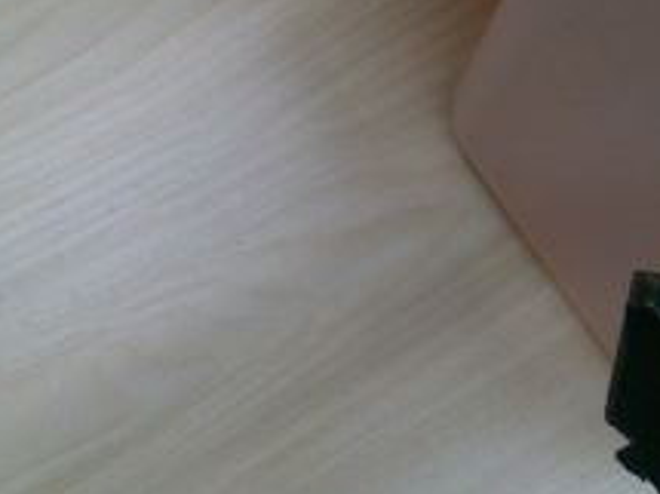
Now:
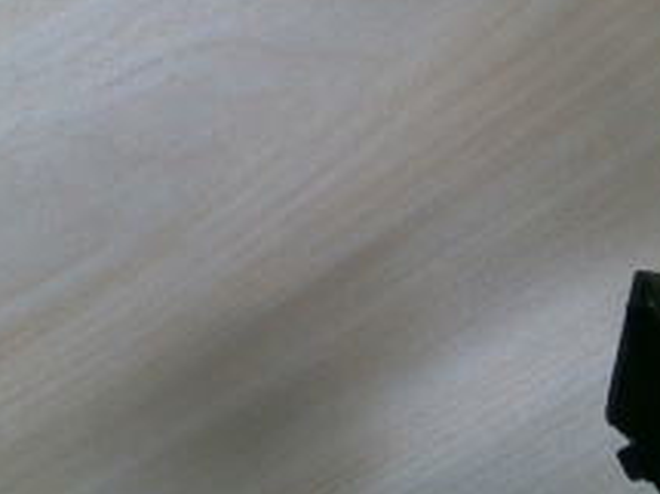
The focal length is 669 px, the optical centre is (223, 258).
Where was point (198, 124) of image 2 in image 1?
[196, 337]
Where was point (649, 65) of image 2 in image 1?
[507, 311]
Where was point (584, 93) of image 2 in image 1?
[463, 328]
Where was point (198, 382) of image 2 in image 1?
out of view
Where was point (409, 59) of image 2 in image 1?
[342, 300]
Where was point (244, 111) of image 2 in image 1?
[228, 330]
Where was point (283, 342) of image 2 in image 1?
out of view
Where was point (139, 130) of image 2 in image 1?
[156, 339]
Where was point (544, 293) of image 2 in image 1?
[435, 470]
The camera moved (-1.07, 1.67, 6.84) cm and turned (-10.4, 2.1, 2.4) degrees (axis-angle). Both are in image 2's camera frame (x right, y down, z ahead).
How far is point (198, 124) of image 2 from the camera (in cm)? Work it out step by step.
Match in image 1: (196, 337)
Lens distortion: small
Corrected for the turn = (196, 337) rotated by (10.4, -2.1, -2.4) degrees = (172, 217)
Parallax in y = 217 − 124 = 93 px
Pixels from centre = 217 − 258 = -41 px
Depth = (focal length × move down − pixels from centre × move ahead) / parallax = (669 × 1.67 − (-41) × 6.84) / 93 = (1117.23 − (-280.44)) / 93 = 1397.67 / 93 = 15.0 cm
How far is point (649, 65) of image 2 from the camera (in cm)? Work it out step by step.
Match in image 1: (507, 311)
Lens distortion: small
Corrected for the turn = (507, 311) rotated by (10.4, -2.1, -2.4) degrees = (479, 178)
Parallax in x = 479 − 649 = -170 px
Pixels from centre = 479 − 223 = 256 px
Depth = (focal length × move right − pixels from centre × move ahead) / parallax = (669 × (-1.07) − 256 × 6.84) / (-170) = (-715.83 − 1751.04) / (-170) = -2466.87 / (-170) = 14.5 cm
